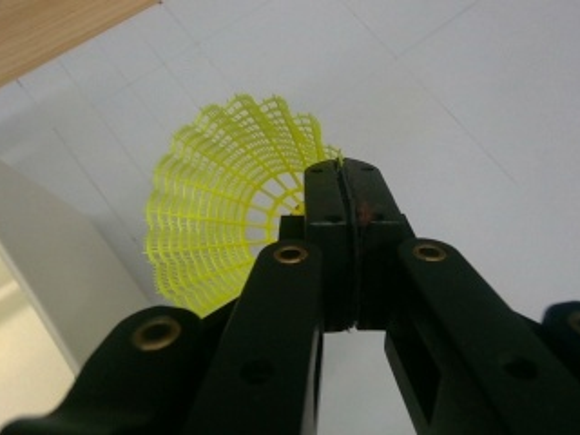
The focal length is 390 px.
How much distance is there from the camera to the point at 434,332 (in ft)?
0.208

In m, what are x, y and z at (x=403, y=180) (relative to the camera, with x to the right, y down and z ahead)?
(0.083, -0.027, 0.283)

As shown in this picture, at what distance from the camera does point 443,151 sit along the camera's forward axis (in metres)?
0.289

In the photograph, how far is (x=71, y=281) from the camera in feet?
0.501

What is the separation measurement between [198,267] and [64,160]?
0.570 feet

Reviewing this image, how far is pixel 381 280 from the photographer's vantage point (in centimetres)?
8.9

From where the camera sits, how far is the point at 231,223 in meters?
0.178

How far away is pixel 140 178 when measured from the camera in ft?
0.919

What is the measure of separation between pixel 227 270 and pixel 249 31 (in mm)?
220

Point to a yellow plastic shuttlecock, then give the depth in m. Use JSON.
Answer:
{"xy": [222, 218], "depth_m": 0.177}

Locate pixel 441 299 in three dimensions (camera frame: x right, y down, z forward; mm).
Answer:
(26, 14, 65)

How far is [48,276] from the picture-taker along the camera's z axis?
0.444ft

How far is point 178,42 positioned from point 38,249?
219mm

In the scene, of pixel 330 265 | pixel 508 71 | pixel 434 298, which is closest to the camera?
pixel 434 298

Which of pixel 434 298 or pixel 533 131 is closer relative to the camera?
pixel 434 298

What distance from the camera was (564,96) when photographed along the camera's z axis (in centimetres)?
30.3

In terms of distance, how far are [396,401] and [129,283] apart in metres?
0.182

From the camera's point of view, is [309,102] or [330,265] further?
[309,102]
